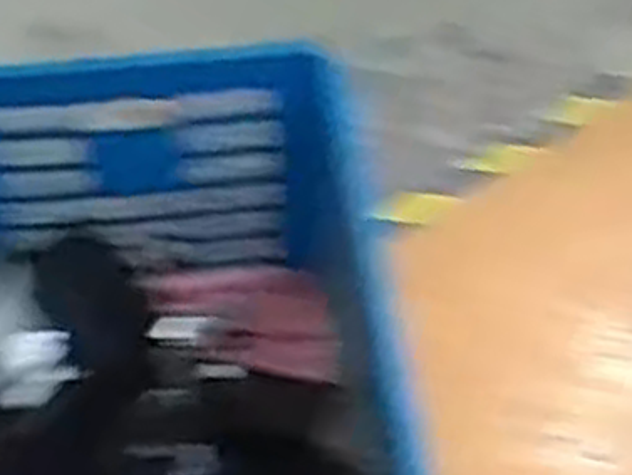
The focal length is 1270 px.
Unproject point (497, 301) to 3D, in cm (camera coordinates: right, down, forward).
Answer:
(21.1, 7.5, 148.8)

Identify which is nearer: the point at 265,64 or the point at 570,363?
the point at 265,64

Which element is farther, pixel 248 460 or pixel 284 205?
pixel 284 205

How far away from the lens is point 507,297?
4.891 feet

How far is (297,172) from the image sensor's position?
4.686 ft

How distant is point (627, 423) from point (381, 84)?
52.9 centimetres

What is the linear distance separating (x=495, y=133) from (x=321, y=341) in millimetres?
411

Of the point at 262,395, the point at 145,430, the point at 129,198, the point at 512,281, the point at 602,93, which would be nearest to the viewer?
the point at 145,430

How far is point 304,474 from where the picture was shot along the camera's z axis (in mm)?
1154

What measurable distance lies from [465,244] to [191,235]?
339 millimetres

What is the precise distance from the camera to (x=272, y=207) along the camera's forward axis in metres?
1.42

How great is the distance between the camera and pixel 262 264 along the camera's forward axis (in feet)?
4.76

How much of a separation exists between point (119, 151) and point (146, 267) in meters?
0.15

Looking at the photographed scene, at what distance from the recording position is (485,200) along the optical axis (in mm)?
1583

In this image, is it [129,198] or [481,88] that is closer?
[129,198]

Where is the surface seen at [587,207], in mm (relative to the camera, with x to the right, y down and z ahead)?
(329, -36, 1558)

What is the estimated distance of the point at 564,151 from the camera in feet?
5.37

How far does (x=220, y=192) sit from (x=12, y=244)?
9.09 inches

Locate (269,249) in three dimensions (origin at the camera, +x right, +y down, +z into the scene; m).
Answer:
(-0.054, 0.014, 1.454)

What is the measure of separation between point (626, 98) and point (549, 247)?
10.75 inches

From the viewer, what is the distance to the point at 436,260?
4.949ft

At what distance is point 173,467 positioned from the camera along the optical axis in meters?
1.13

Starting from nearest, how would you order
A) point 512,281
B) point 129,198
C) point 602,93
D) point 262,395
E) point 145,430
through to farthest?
1. point 145,430
2. point 262,395
3. point 129,198
4. point 512,281
5. point 602,93
